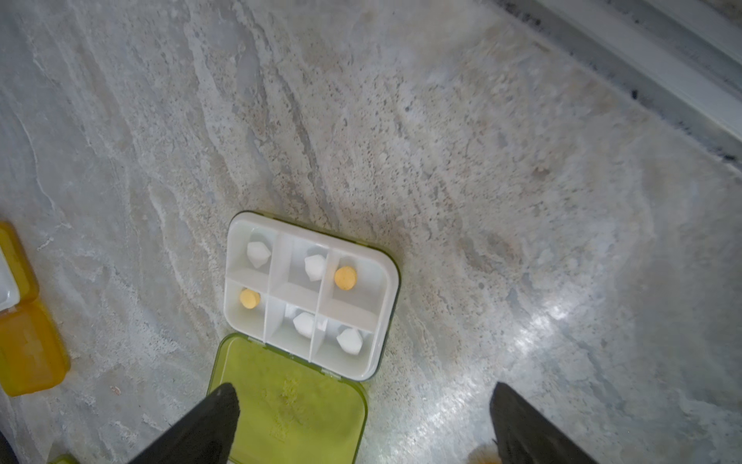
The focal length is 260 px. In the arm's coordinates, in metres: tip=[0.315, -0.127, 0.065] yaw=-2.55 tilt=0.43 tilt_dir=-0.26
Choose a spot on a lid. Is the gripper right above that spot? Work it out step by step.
Lid: at (305, 410)
Spot straight below the gripper: (384, 340)
Offset right in the picture ~ -0.055 m
Offset up in the picture ~ -0.060 m
Picture right, in the arm's axes = (cos(yaw), sin(yaw)) = (cos(-2.55), sin(-2.55)) = (-0.830, -0.558)
Picture up, in the arm's axes = (-sin(yaw), cos(yaw)) = (0.558, -0.830)
Move = offset right * picture right + offset up * picture up = -0.055 * (-0.830, -0.558) + (-0.060) * (0.558, -0.830) = (0.012, 0.080) m
New position = tip + move = (0.315, -0.127) + (0.012, 0.080) = (0.327, -0.047) m
Distance to move = sqrt(0.012**2 + 0.080**2) = 0.081 m
Lined up (within 0.02 m)? 0.081 >= 0.02, so no
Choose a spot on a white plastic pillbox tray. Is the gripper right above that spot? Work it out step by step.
White plastic pillbox tray: at (359, 308)
Spot straight below the gripper: (384, 340)
Offset right in the picture ~ -0.017 m
Offset up in the picture ~ 0.011 m
Picture right, in the arm's axes = (cos(yaw), sin(yaw)) = (cos(-2.55), sin(-2.55)) = (-0.830, -0.558)
Picture up, in the arm's axes = (-sin(yaw), cos(yaw)) = (0.558, -0.830)
Move = offset right * picture right + offset up * picture up = -0.017 * (-0.830, -0.558) + 0.011 * (0.558, -0.830) = (0.020, 0.000) m
New position = tip + move = (0.315, -0.127) + (0.020, 0.000) = (0.335, -0.127) m
Distance to move = sqrt(0.020**2 + 0.000**2) = 0.02000 m
Lined up (within 0.02 m)? 0.02000 >= 0.02, so no
